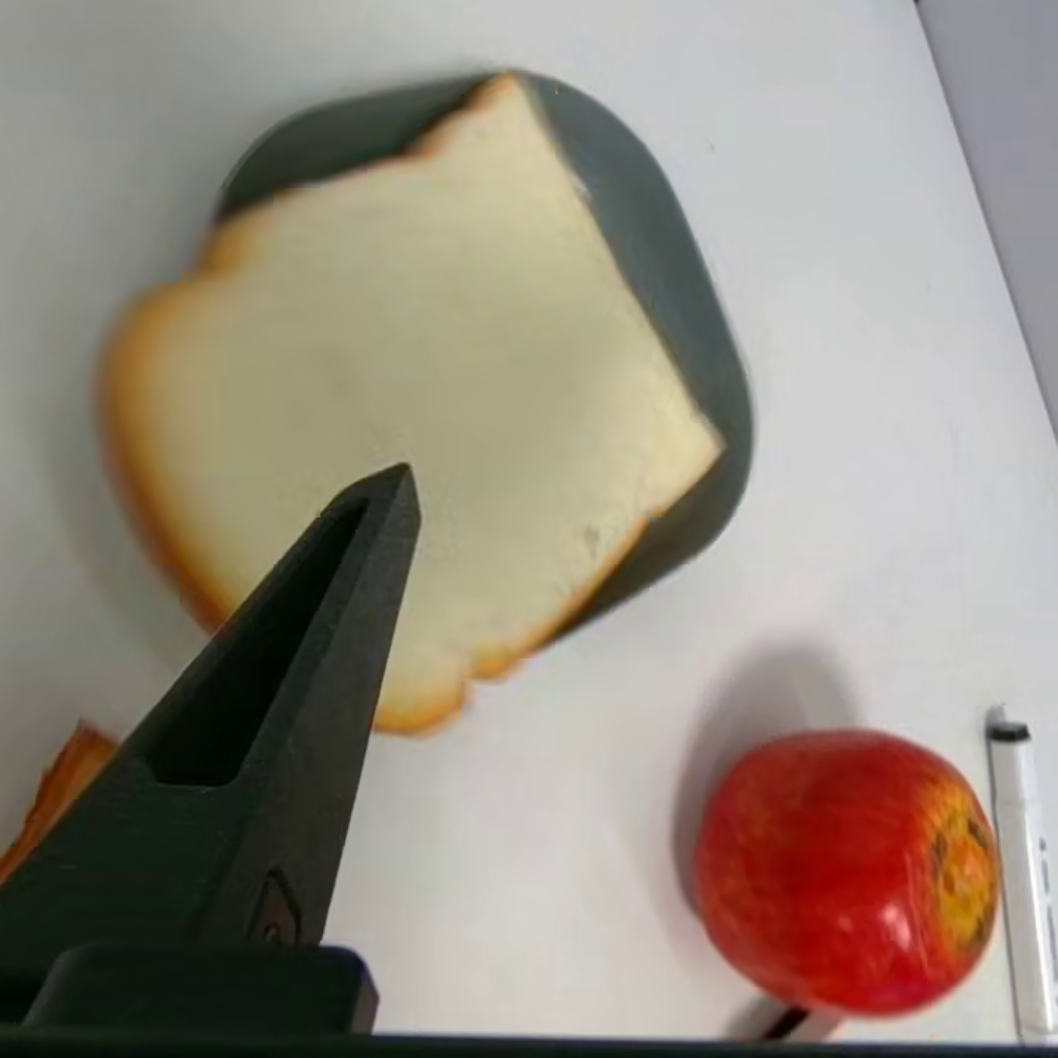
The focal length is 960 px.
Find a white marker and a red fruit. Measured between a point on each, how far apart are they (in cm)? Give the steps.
White marker: pixel (1026, 882), depth ~ 36.7 cm
Red fruit: pixel (839, 875), depth ~ 24.0 cm
Difference across the image ~ 10.8 cm
Depth difference = 36.7 - 24.0 = 12.7 cm
Straight-line distance = sqrt(difference across the image**2 + depth difference**2) = sqrt(10.8**2 + 12.7**2) = 16.7 cm
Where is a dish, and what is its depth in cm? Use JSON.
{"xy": [672, 278], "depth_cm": 27.2}
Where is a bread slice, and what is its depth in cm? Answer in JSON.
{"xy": [413, 398], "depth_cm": 19.8}
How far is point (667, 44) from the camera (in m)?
0.31
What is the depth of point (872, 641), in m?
0.34
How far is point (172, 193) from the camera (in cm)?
21.0
